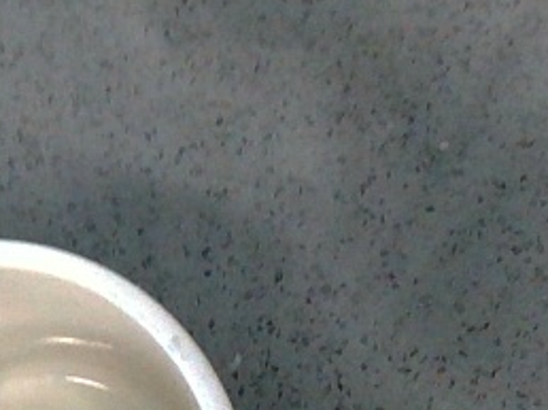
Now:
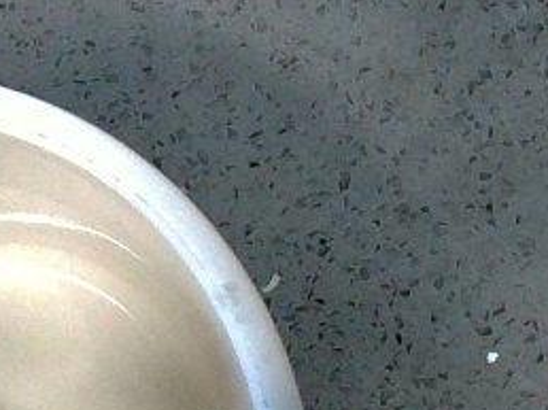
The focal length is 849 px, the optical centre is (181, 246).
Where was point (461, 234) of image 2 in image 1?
[374, 299]
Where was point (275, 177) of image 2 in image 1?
[225, 280]
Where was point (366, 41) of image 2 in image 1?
[277, 168]
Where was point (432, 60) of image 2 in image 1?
[329, 174]
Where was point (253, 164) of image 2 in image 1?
[208, 273]
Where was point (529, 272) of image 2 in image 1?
[431, 319]
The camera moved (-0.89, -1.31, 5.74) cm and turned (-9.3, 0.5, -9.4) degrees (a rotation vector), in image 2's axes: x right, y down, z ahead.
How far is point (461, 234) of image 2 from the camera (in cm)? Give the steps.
Match in image 1: (374, 299)
Lens distortion: small
Corrected for the turn = (374, 299) rotated by (9.3, -0.5, 9.4) degrees = (366, 192)
Parallax in x = 366 - 461 = -95 px
Pixels from centre = 366 - 181 = 185 px
Depth = (focal length * move right - pixels from centre * move ahead) / parallax = (849 * (-0.89) - 185 * 5.74) / (-95) = (-755.61 - 1061.9) / (-95) = -1817.51 / (-95) = 19.1 cm
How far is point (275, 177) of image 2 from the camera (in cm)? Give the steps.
Match in image 1: (225, 280)
Lens distortion: small
Corrected for the turn = (225, 280) rotated by (9.3, -0.5, 9.4) degrees = (223, 148)
Parallax in x = 223 - 275 = -52 px
Pixels from centre = 223 - 181 = 42 px
Depth = (focal length * move right - pixels from centre * move ahead) / parallax = (849 * (-0.89) - 42 * 5.74) / (-52) = (-755.61 - 241.08) / (-52) = -996.69 / (-52) = 19.2 cm
